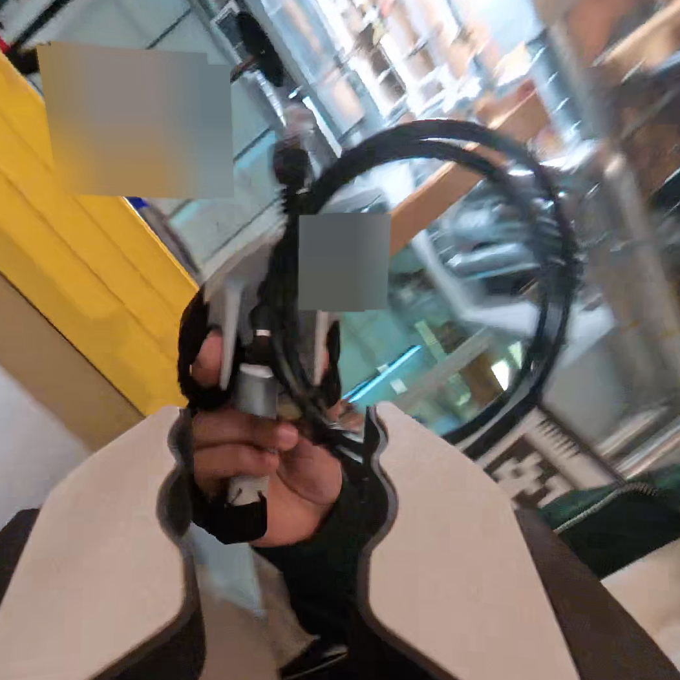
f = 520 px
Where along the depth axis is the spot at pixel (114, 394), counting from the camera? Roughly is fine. ~39 centimetres
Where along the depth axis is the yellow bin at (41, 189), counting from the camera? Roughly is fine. ~36 centimetres
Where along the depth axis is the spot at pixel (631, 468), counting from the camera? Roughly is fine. ~298 centimetres
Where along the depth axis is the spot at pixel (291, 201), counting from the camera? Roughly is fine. ~23 centimetres
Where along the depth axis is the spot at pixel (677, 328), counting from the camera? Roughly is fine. ~284 centimetres
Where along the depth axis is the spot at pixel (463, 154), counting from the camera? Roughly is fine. ~19 centimetres
